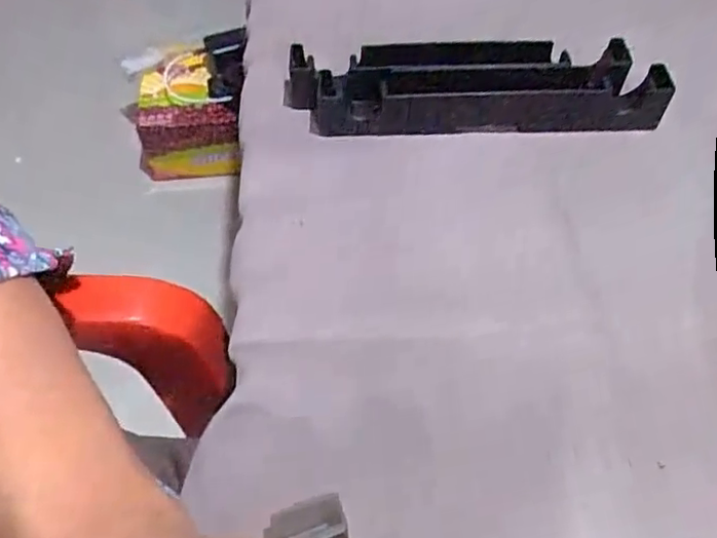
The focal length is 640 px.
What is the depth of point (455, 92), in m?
0.360
